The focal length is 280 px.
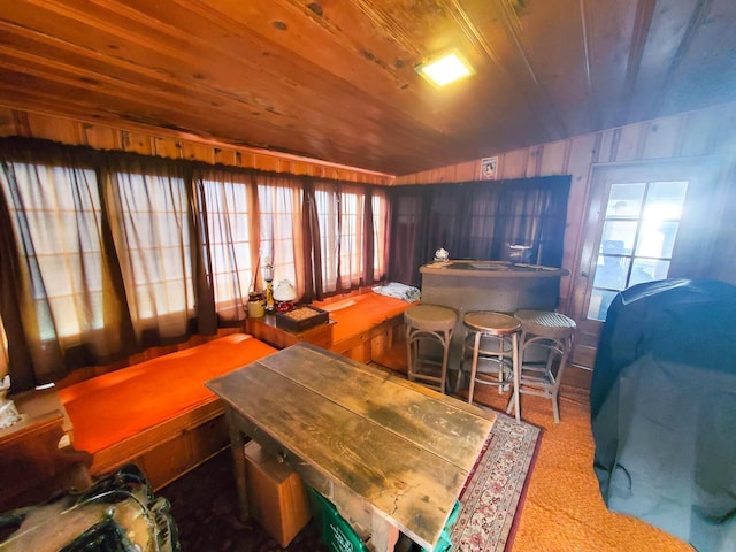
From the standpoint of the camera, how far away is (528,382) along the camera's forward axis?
233 cm

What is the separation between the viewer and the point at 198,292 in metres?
2.22

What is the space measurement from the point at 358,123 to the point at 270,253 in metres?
1.44

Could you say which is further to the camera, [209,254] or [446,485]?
[209,254]

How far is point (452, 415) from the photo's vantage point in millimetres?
1090

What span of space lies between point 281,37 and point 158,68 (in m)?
0.57

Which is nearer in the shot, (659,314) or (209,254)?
(659,314)

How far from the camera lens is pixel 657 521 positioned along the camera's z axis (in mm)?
1400

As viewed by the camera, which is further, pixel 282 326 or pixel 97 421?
pixel 282 326

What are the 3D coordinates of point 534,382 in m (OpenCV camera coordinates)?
(1.39, 0.89, 2.31)

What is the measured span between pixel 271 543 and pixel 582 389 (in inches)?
107

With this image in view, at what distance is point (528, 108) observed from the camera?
6.30ft

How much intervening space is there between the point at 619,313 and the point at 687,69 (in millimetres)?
1429

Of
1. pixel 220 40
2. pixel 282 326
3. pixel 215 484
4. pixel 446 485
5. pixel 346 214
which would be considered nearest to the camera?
pixel 446 485

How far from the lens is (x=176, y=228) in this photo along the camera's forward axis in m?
2.08

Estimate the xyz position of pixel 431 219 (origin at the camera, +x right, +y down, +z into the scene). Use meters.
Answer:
(0.82, -0.73, 3.57)

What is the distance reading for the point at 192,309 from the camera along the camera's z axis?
2.25 meters

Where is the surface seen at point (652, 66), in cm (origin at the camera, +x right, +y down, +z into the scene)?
(151, -111, 147)

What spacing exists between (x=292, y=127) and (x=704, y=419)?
2.80 meters

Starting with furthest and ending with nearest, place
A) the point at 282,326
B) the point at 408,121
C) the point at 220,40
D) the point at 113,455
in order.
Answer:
1. the point at 282,326
2. the point at 408,121
3. the point at 113,455
4. the point at 220,40

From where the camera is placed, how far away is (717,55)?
1.40 m

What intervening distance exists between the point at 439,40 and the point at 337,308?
2.65 m

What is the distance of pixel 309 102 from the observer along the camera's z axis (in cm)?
160
